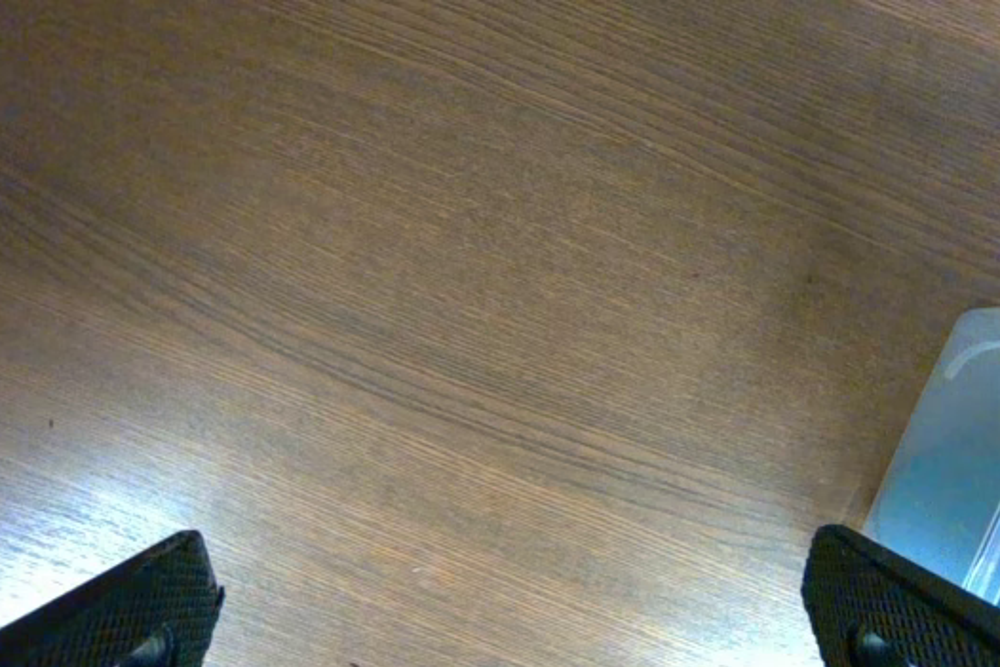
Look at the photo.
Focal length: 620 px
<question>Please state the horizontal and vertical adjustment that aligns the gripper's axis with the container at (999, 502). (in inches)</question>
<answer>To line the gripper up with the container at (999, 502) in its own frame, it should move 6.5 inches to the right and 2.7 inches down.</answer>
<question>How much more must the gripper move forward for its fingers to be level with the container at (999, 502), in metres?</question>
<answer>Around 0.093 metres forward.</answer>
